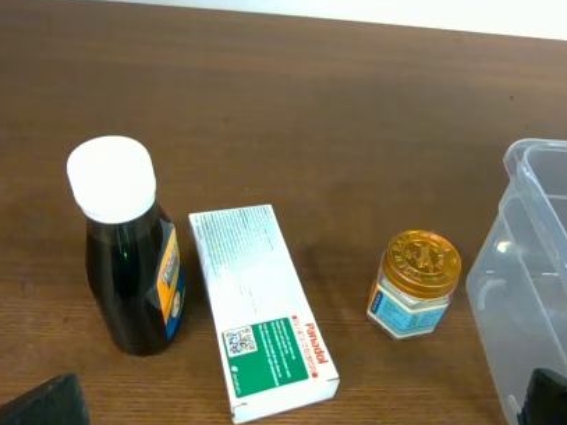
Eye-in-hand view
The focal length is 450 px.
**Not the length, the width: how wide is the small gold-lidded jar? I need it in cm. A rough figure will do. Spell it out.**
four centimetres

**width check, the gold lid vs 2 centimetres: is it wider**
yes

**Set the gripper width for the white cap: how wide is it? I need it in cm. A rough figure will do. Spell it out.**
three centimetres

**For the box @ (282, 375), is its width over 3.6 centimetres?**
yes

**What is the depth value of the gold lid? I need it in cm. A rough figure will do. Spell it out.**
twenty-three centimetres

